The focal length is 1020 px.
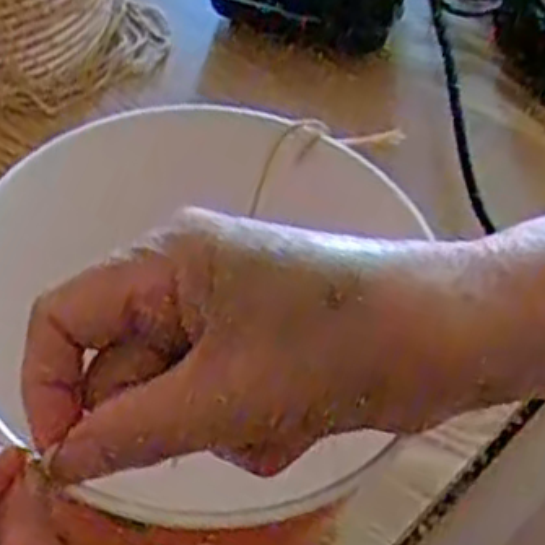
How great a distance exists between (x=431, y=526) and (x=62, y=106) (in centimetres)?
29.3

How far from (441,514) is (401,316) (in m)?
0.21

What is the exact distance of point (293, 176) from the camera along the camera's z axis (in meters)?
0.40

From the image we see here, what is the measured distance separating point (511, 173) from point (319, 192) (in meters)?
0.24

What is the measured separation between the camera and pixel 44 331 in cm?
28.3

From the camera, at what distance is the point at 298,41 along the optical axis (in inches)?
23.41

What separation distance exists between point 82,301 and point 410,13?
15.49 inches

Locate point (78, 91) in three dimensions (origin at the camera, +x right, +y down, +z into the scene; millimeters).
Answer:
(-106, -99, 560)

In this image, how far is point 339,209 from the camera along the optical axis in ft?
1.35

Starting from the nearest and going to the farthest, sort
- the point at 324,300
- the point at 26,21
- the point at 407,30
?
1. the point at 324,300
2. the point at 26,21
3. the point at 407,30

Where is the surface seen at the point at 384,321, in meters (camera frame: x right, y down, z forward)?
(0.029, 0.013, 0.270)

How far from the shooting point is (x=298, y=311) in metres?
0.27

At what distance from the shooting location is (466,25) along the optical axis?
0.63 metres

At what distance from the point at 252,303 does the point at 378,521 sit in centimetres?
19.1

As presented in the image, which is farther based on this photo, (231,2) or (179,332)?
(231,2)

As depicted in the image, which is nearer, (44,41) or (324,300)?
(324,300)

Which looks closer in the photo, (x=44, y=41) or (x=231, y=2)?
(x=44, y=41)

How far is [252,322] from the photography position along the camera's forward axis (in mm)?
271

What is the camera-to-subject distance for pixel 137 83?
59.2 centimetres

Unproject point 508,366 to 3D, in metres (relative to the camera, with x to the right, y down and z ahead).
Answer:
(0.065, 0.026, 0.290)

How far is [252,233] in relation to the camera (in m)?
0.28

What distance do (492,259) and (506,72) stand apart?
349 mm

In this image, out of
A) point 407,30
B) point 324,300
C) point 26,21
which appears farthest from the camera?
point 407,30
